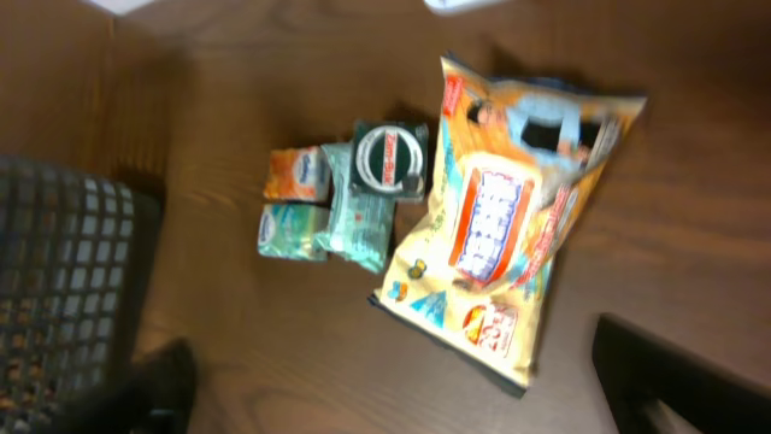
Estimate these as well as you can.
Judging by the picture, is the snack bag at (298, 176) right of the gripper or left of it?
Left.

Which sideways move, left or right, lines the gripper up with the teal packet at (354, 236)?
Left.

